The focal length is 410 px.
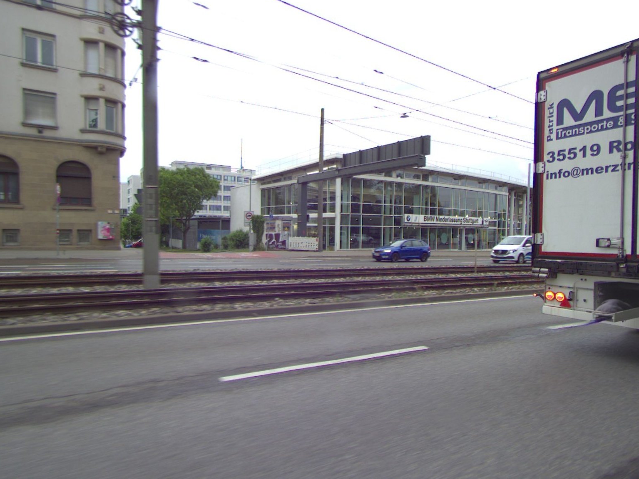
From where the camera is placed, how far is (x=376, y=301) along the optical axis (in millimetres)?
9711

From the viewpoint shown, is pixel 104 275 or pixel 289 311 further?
pixel 104 275

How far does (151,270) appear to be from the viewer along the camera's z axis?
10241 mm

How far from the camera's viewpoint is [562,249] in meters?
5.38

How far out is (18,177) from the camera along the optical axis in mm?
22193

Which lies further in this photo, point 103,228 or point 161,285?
point 103,228

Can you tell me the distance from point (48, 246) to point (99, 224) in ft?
9.57

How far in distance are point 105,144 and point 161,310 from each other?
21370 millimetres

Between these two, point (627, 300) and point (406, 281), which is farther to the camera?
point (406, 281)

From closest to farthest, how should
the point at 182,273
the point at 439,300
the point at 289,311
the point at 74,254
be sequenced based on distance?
the point at 289,311 → the point at 439,300 → the point at 182,273 → the point at 74,254

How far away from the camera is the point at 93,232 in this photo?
24362 millimetres

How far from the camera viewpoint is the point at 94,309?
7087 mm

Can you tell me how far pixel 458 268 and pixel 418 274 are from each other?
500cm

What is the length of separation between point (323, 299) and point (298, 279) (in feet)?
9.19

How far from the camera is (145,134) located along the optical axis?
1021 centimetres

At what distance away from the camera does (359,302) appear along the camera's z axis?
9397 mm

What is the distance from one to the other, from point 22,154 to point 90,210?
4479mm

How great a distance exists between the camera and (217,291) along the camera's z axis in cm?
982

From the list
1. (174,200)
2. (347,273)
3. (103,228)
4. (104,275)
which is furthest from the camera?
(174,200)

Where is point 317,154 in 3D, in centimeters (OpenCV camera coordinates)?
(-25, -723, 3643)

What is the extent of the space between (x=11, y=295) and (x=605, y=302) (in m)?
9.69

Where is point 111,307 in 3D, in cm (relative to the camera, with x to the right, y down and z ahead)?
(-380, 120, 732)

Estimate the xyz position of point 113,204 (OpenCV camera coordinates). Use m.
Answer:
(-12.83, -2.08, 24.90)
